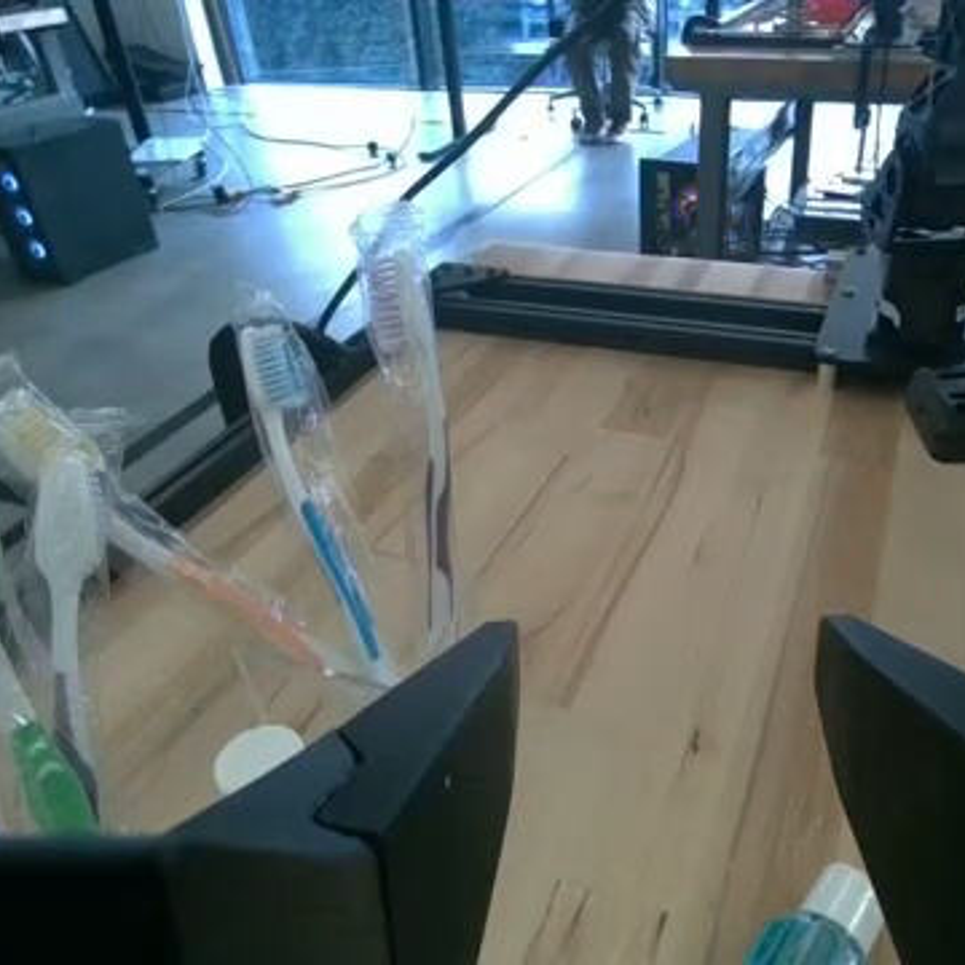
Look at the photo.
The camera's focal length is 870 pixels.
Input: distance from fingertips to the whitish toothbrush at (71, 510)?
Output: Around 17.9 cm.
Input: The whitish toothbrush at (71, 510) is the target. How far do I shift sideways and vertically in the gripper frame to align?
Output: 14.3 cm left, 2.3 cm down.
